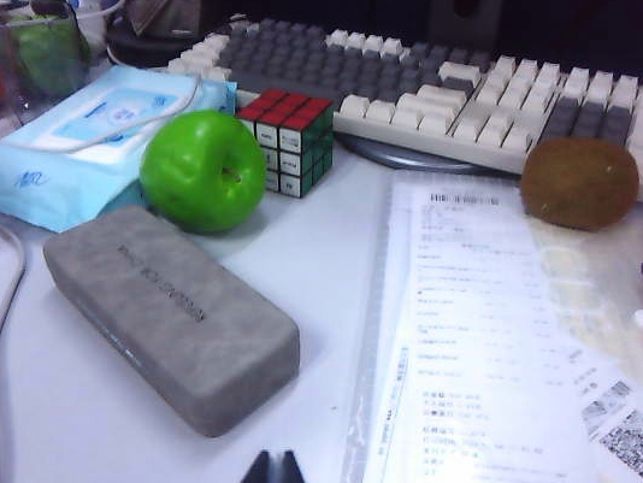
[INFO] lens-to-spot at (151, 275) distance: 29.6 centimetres
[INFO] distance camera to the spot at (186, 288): 28.8 centimetres
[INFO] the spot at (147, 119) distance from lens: 41.9 centimetres
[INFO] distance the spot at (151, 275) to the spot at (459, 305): 17.2 centimetres
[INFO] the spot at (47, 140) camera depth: 40.0 centimetres
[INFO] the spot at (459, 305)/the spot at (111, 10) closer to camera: the spot at (459, 305)
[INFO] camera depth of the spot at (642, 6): 46.1 centimetres
